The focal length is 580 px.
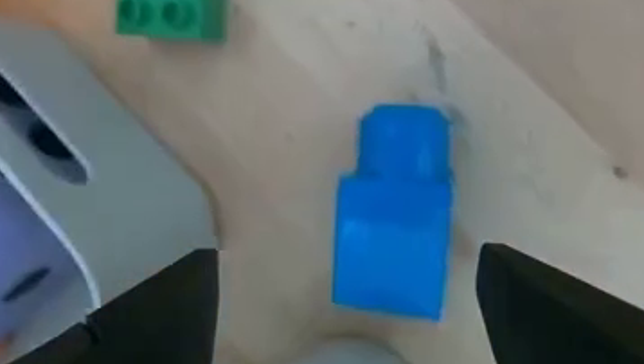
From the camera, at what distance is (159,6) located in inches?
7.07

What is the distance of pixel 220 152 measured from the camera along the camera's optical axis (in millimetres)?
206

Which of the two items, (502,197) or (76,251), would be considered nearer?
(76,251)

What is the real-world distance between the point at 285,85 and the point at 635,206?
112 millimetres

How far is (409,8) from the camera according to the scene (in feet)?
0.589

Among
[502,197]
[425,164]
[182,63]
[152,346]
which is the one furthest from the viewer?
[182,63]

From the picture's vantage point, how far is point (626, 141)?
0.557ft

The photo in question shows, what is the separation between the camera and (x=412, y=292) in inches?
6.41

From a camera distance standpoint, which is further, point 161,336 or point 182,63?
point 182,63

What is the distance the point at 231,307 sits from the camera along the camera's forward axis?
0.216 metres

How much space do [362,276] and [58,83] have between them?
0.115 metres

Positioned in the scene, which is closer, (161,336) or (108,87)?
(161,336)

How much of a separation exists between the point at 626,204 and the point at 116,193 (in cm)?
14.7

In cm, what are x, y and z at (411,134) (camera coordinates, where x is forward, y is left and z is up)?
(16.2, -2.4, 1.3)

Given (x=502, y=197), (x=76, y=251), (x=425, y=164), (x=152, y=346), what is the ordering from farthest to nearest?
(x=502, y=197), (x=425, y=164), (x=76, y=251), (x=152, y=346)

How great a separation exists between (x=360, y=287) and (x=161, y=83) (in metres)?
0.104

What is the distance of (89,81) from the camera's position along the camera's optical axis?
0.667ft

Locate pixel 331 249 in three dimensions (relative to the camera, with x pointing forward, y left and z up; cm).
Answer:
(20.1, -0.3, -2.3)

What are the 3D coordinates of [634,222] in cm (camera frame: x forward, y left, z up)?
(17.3, -9.0, -1.2)

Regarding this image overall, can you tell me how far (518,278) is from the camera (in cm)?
9.1

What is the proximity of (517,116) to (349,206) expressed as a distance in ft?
0.192

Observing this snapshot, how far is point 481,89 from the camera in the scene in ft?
0.584

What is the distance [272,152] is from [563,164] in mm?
92
